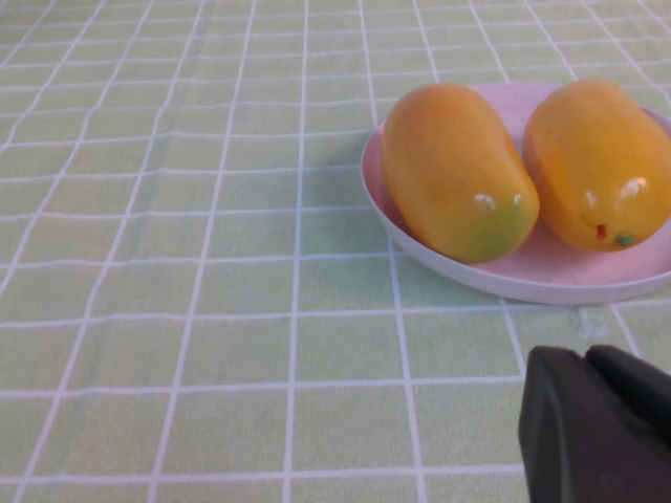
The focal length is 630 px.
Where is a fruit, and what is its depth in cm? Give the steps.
Pixel: (456, 173)
Edges: (395, 203), (514, 146)
Size in pixels = sqrt((514 - 395)**2 + (203 - 146)**2) = 132 px
Actual size ~ 6.1 cm
Distance from the camera = focal length * actual size / size in pixels = 630 * 6.1 / 132 = 29.1 cm
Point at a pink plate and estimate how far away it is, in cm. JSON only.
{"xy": [545, 277], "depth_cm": 29.9}
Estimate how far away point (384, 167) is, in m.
0.323
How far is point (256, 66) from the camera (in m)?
0.488
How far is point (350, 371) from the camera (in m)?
0.266
